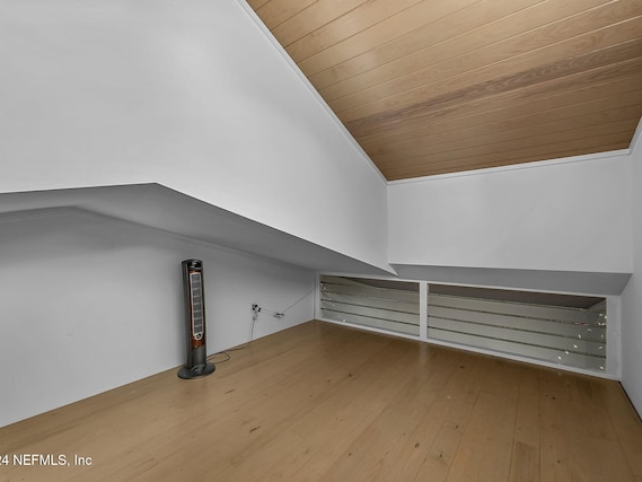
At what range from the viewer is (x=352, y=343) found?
10.4 ft

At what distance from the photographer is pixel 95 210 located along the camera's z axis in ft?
6.98

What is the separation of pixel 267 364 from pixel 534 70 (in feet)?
9.32

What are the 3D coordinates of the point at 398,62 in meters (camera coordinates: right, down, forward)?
(0.48, -1.09, 1.82)

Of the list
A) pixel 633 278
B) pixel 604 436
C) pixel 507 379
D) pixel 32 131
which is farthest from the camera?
pixel 507 379

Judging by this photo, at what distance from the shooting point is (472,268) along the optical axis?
269 cm

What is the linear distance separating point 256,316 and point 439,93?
2.72 m

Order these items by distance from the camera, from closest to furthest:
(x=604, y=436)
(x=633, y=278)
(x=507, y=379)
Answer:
(x=604, y=436) → (x=633, y=278) → (x=507, y=379)

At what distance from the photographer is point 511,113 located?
1.92 meters

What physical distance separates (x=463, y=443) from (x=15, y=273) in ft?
9.27

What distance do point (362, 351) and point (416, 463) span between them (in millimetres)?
1481

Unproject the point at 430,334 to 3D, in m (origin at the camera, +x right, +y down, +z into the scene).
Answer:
(1.17, 1.00, 3.16)

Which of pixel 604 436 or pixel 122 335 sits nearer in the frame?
pixel 604 436

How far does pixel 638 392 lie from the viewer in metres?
1.85

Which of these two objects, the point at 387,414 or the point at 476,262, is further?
the point at 476,262

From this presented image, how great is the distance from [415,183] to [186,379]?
2.66 meters

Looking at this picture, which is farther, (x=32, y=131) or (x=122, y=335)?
(x=122, y=335)

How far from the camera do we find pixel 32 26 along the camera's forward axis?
43.2 inches

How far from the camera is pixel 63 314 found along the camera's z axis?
6.78 ft

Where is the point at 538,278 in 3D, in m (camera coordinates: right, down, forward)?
(1.85, 0.32, 2.48)

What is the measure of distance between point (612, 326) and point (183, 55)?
135 inches

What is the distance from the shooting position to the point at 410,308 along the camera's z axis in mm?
3323

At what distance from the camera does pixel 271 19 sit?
1.80 meters
